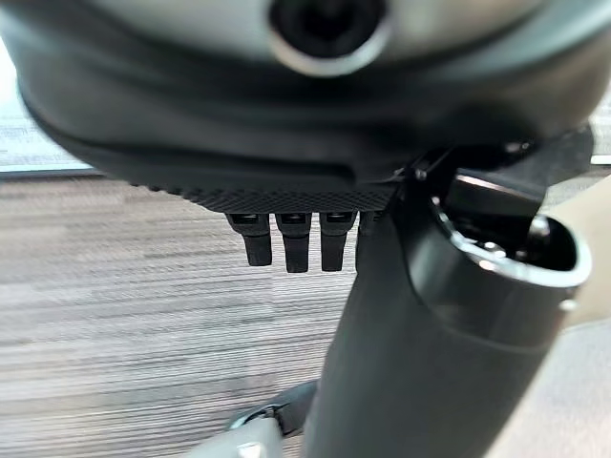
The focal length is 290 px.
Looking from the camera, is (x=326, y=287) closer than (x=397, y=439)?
No

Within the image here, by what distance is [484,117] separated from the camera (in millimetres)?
55

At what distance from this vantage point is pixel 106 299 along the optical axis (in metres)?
0.552

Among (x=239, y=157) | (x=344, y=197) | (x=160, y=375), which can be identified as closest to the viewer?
(x=239, y=157)

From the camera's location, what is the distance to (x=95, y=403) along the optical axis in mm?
513

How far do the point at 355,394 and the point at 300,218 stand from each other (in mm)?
69

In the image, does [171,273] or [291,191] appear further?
[171,273]

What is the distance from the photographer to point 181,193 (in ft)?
0.261

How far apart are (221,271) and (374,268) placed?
554 mm

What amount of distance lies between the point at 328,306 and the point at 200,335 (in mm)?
254

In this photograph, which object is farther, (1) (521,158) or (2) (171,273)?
(2) (171,273)

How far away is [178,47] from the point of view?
0.147ft

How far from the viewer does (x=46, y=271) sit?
550mm

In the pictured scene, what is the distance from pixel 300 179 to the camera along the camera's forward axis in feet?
0.215

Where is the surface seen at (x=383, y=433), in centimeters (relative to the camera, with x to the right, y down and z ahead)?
(1.8, 5.3, 7.9)

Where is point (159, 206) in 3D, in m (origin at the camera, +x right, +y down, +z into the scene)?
(-0.329, -0.069, 0.599)

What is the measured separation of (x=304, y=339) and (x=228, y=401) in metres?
0.175

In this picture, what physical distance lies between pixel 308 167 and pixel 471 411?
0.225 ft

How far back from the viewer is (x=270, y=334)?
0.569 metres

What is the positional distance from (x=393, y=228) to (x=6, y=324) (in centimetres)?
76.3

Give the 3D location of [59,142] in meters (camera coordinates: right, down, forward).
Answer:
(-0.054, -0.020, 0.060)

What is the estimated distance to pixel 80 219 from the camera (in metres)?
0.577

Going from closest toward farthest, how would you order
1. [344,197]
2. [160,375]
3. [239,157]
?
[239,157], [344,197], [160,375]
